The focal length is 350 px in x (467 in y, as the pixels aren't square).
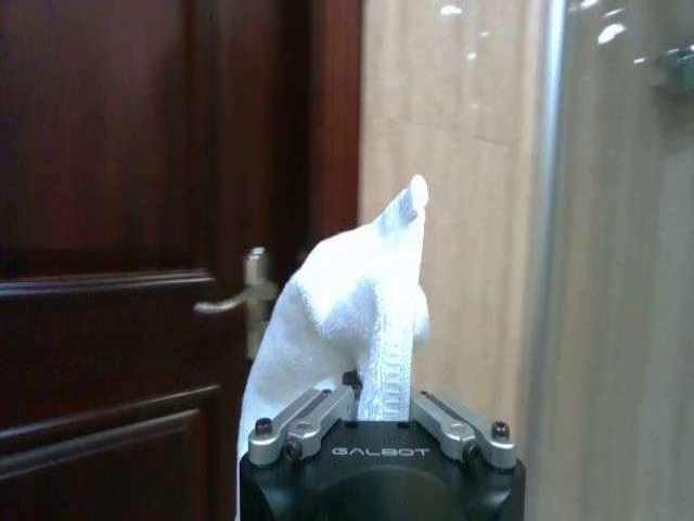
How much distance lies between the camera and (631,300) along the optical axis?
46.84 inches

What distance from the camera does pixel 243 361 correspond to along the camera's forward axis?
0.57 m

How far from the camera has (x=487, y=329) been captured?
2.494 feet

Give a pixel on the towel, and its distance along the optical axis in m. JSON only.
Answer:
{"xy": [349, 314], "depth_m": 0.179}

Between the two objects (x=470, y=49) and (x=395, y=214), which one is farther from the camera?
(x=470, y=49)

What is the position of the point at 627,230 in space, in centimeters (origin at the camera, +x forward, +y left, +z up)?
(112.2, -88.0, 8.3)

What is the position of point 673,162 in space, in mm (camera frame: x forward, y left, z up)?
(1213, -1108, 266)

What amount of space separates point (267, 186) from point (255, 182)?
0.75 inches

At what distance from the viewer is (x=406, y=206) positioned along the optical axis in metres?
0.18

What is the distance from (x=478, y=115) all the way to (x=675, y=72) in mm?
913

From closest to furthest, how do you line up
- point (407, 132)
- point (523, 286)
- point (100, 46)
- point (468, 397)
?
1. point (100, 46)
2. point (407, 132)
3. point (468, 397)
4. point (523, 286)

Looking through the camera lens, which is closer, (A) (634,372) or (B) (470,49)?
(B) (470,49)

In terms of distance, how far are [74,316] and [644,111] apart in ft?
4.96

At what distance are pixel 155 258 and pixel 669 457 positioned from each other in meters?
1.66

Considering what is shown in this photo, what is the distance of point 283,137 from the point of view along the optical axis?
0.56 m

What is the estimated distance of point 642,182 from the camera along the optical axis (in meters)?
1.16

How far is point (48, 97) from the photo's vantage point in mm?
428

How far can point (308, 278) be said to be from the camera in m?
0.20
